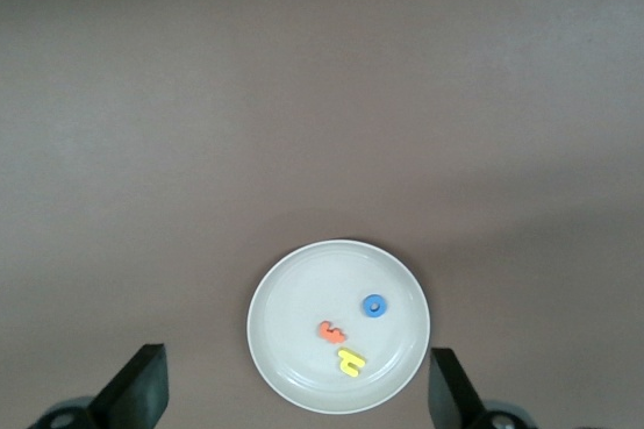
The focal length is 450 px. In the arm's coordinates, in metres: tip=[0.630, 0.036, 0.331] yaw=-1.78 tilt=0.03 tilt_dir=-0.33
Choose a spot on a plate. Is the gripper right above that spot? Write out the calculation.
Plate: at (337, 324)
Where the gripper would land: (318, 221)
Gap right in the image ~ 0.020 m
Gap up in the image ~ -0.119 m
Image right, in the arm's axes = (cos(yaw), sin(yaw)) = (cos(-1.78), sin(-1.78)) = (-0.208, -0.978)
Image up, in the arm's axes = (-sin(yaw), cos(yaw)) = (0.978, -0.208)
Move = gap right * image right + gap up * image up = 0.020 * (-0.208, -0.978) + (-0.119) * (0.978, -0.208) = (-0.121, 0.005) m
Goal = tip + move = (0.630, 0.036) + (-0.121, 0.005) = (0.509, 0.041) m
Length of the move = sqrt((-0.121)**2 + 0.005**2) = 0.121 m
Lined up (within 0.02 m)? 0.121 >= 0.02, so no
